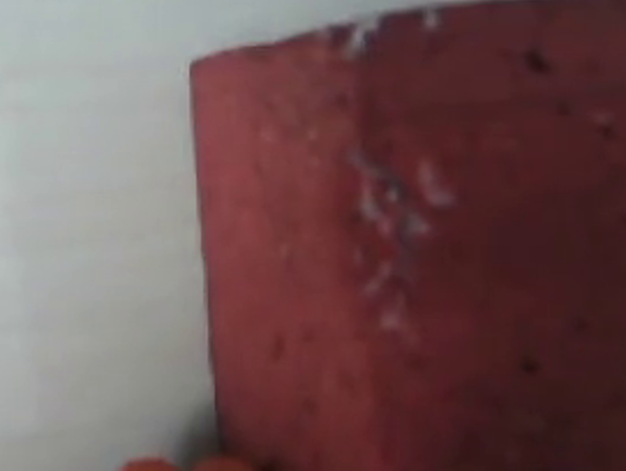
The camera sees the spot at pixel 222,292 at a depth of 0.126 metres.
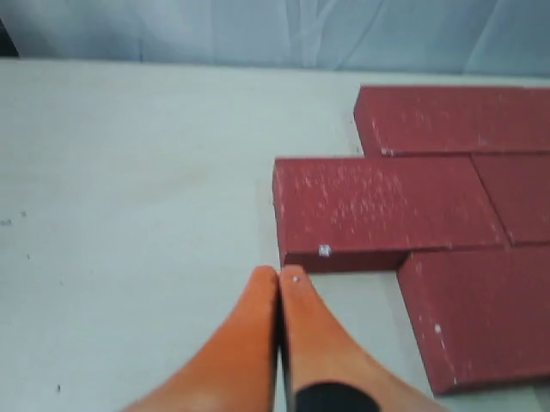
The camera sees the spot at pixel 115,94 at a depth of 0.588 metres.
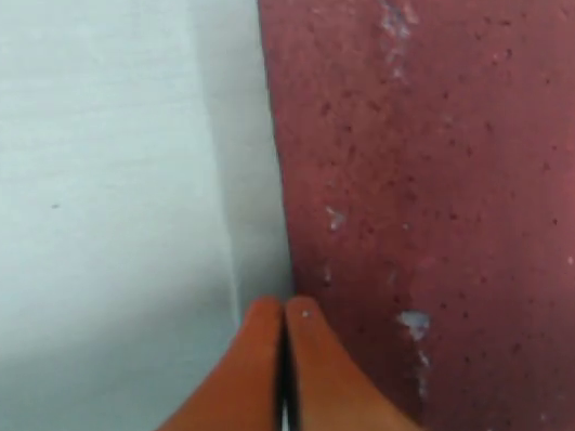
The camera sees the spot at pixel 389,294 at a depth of 0.110 metres.
